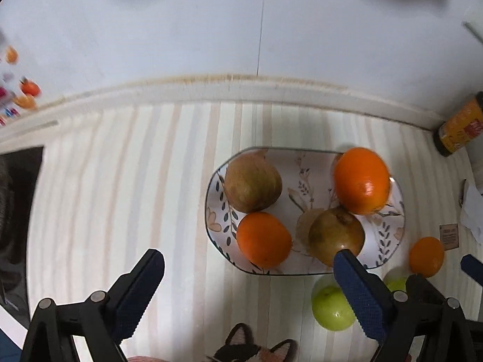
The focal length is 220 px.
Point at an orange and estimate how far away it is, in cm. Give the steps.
Position in the image: (264, 241)
Edge pixels: (243, 217), (282, 261)
Span in pixels = sqrt((282 - 243)^2 + (261 - 217)^2) = 59 px
Real span ≈ 6.0 cm
Depth = focal length * real span / span in pixels = 220 * 6.0 / 59 = 22.4 cm
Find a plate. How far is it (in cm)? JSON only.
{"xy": [305, 171], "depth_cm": 28.3}
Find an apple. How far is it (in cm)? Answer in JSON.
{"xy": [333, 312], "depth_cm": 19.5}
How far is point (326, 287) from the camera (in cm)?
22.7
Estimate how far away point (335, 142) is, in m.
0.310
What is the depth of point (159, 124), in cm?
31.2
